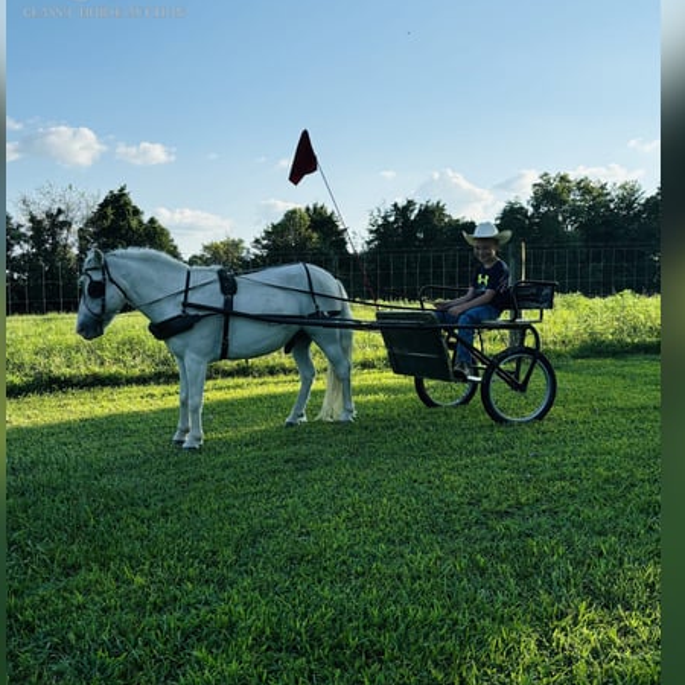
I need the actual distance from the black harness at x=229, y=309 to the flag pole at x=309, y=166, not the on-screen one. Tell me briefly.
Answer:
Somewhere around 1.05 meters.
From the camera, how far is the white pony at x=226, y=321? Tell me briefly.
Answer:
It's about 4.80 meters away.
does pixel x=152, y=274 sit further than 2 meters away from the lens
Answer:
Yes.
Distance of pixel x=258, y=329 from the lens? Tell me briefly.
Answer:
4.91 meters.
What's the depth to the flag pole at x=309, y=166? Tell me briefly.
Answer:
About 4.98 meters from the camera.
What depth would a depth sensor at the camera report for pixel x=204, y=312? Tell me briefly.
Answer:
Pixel x=204, y=312 sits about 4.75 meters away.
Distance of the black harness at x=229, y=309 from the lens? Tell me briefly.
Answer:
Roughly 4.78 meters from the viewpoint.
